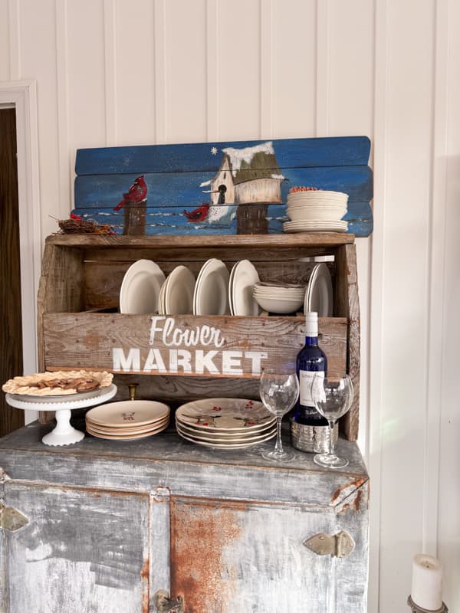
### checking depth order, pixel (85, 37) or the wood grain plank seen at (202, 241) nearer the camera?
the wood grain plank seen at (202, 241)

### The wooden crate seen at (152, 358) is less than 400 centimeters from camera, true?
yes

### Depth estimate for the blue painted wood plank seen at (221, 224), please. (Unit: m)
1.901 meters

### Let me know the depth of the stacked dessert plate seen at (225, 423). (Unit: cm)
169.0 centimeters

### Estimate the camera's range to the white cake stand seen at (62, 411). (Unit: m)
1.655 meters

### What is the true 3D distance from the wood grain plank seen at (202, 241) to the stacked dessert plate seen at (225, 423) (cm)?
47.1 centimeters

